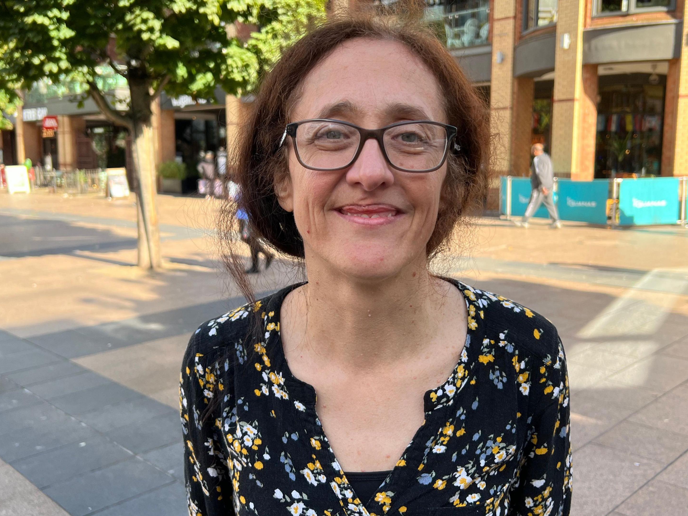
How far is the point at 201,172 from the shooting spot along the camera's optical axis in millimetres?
21063

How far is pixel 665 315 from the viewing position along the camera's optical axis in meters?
7.31

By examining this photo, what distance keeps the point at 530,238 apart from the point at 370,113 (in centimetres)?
1266

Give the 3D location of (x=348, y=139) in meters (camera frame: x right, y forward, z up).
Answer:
(0.01, 1.46, 0.25)

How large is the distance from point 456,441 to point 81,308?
7596 mm

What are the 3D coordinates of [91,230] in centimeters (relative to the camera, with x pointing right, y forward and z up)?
(-604, 1692, 66)

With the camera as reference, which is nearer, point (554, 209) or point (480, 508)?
point (480, 508)

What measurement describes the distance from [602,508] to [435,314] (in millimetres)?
2469

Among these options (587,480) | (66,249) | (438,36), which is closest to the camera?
(438,36)

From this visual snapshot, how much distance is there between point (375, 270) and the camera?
145cm

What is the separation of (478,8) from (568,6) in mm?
3243

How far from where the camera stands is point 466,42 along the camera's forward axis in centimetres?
1810

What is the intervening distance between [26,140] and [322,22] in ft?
140

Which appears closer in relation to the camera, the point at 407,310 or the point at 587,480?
the point at 407,310

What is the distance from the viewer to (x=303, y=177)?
1.52m

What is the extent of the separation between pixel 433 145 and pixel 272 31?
28.8 feet

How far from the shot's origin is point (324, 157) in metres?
1.48

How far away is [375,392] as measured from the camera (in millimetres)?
1591

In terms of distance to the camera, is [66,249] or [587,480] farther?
[66,249]

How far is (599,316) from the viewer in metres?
7.37

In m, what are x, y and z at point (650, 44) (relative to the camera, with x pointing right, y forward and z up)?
(7.29, 16.63, 5.09)

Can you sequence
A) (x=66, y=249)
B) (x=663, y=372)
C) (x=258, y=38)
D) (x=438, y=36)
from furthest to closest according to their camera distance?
(x=66, y=249), (x=258, y=38), (x=663, y=372), (x=438, y=36)

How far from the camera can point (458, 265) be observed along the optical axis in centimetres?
255
